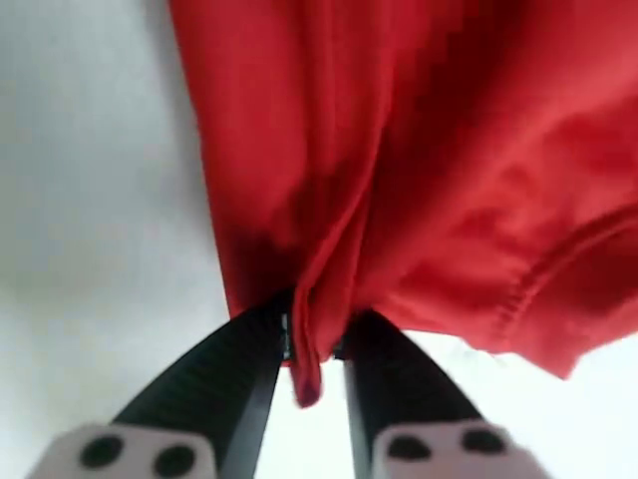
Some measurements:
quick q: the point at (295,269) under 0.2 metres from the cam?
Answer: yes
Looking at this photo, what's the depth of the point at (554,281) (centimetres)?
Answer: 11.8 centimetres
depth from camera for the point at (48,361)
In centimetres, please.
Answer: 13.8 centimetres
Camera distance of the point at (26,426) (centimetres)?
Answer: 15.1 centimetres
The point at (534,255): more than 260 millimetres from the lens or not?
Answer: no
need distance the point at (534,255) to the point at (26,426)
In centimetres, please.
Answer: 16.9 centimetres
